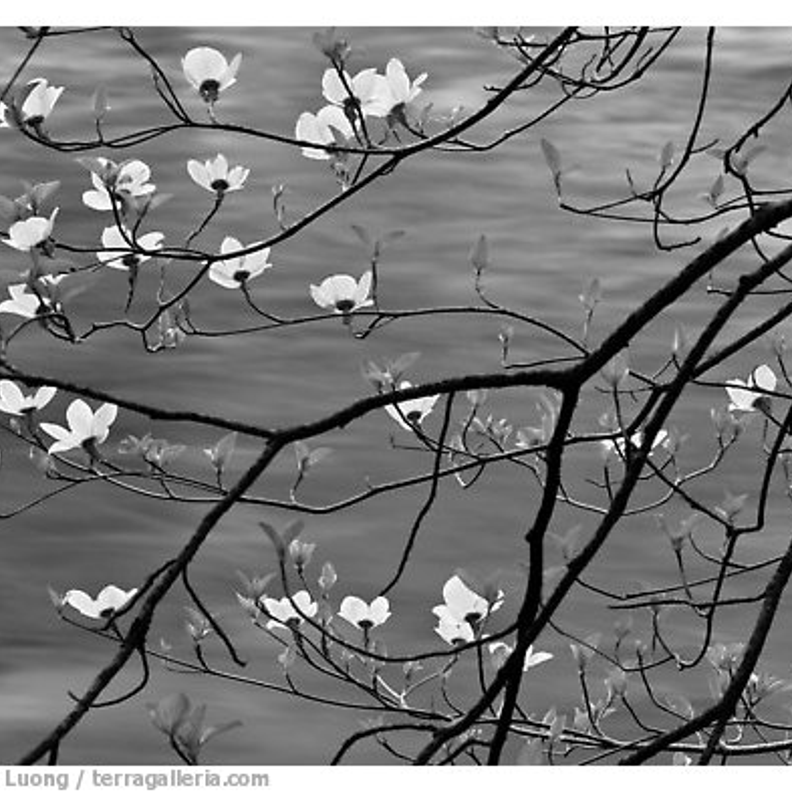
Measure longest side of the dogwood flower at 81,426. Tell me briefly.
About 0.11 meters, I think.
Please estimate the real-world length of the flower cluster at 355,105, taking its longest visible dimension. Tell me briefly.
It measures roughly 0.19 meters.
